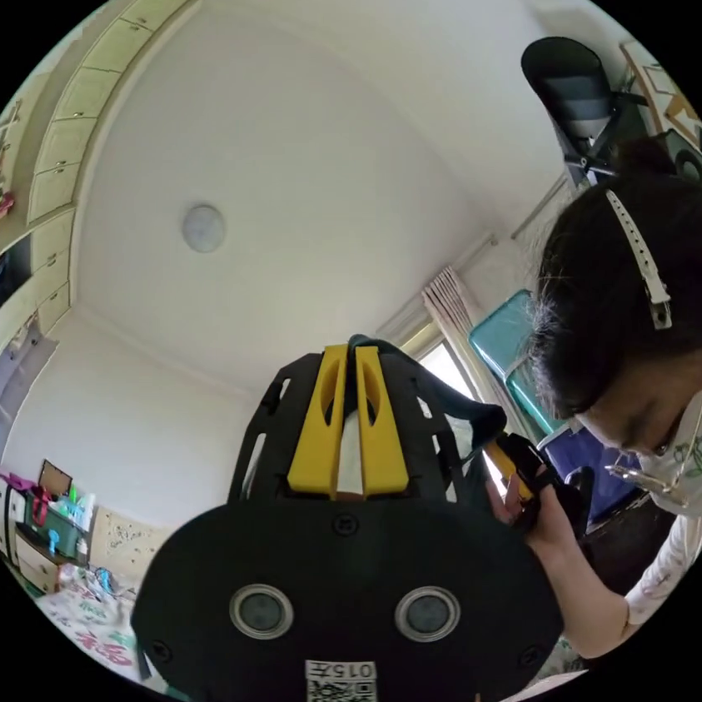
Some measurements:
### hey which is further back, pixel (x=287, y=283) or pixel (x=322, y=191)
In terms of distance to the camera, between pixel (x=287, y=283) and pixel (x=322, y=191) the larger belongs to pixel (x=287, y=283).

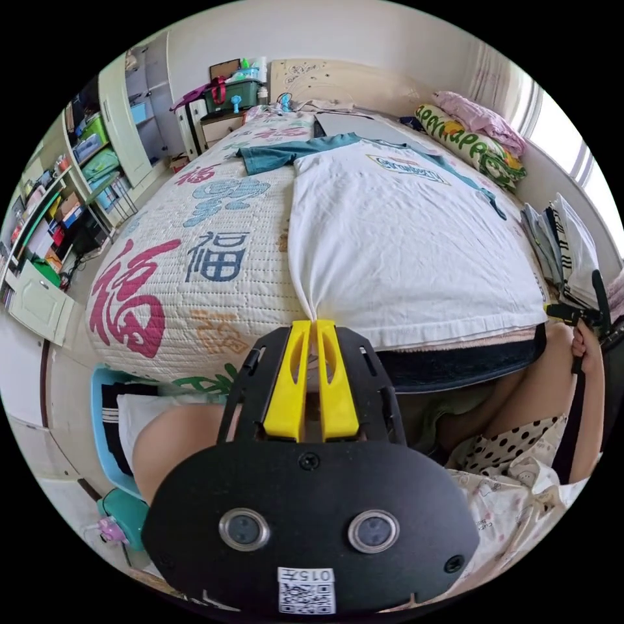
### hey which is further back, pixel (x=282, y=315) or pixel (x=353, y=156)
In terms of distance to the camera, between pixel (x=282, y=315) and pixel (x=353, y=156) the larger belongs to pixel (x=353, y=156).

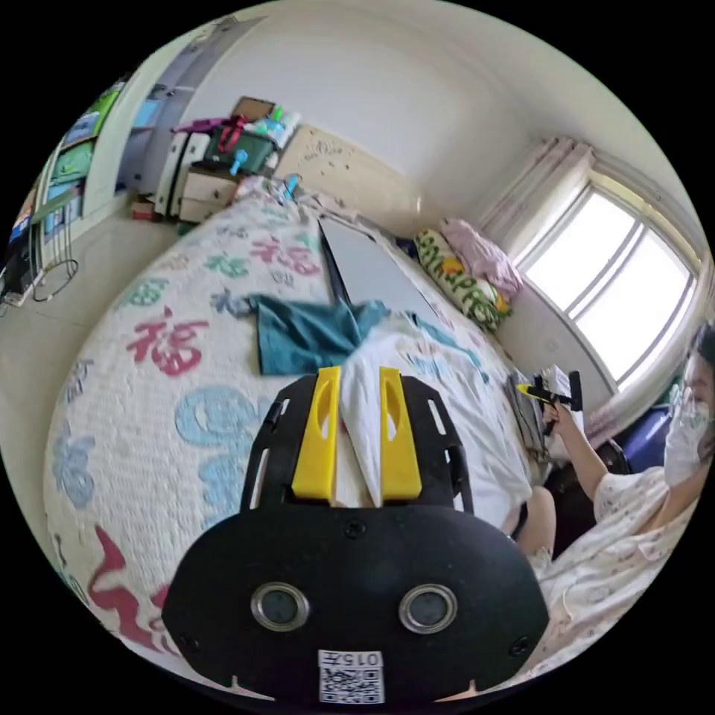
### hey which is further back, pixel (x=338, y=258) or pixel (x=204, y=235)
In terms of distance to the camera, between pixel (x=338, y=258) and pixel (x=204, y=235) the larger belongs to pixel (x=338, y=258).

